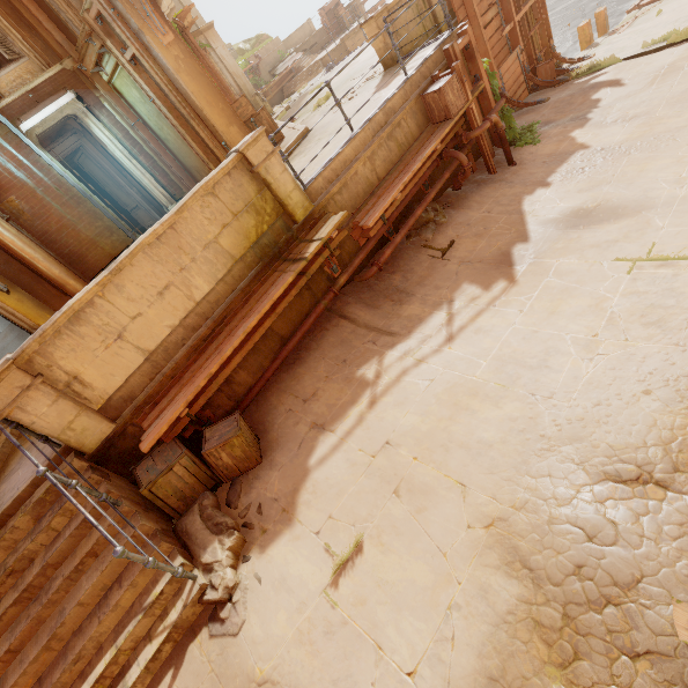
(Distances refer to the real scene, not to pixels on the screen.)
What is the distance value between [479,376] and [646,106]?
29.2 ft

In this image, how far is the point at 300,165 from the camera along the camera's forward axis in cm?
821

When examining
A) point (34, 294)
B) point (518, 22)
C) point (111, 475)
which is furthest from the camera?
point (518, 22)

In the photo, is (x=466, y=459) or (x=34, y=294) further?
(x=34, y=294)

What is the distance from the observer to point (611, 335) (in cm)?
457

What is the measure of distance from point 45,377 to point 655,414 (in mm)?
6956

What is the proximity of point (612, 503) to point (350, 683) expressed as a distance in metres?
2.71

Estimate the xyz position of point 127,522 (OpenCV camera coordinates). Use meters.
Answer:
(-2.47, 2.04, 4.31)

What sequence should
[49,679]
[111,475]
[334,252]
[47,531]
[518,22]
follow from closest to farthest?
[49,679]
[47,531]
[111,475]
[334,252]
[518,22]

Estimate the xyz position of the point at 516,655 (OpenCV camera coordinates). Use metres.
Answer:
(1.33, 2.40, 2.84)

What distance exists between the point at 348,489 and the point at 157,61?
10.2m

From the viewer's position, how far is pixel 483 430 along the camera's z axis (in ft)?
14.2

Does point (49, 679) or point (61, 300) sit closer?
point (49, 679)

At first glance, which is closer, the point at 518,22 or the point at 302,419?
the point at 302,419

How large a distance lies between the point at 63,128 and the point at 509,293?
569 inches

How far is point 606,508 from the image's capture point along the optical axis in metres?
3.14

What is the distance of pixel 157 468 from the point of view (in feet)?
16.4

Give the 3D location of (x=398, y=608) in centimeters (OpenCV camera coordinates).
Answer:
(51, 245, 343)

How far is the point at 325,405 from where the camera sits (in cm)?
566

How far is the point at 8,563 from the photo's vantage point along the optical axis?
448cm

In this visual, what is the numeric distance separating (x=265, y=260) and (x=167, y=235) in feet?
5.01

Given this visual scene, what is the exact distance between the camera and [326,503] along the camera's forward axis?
176 inches

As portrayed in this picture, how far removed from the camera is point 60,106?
988 centimetres
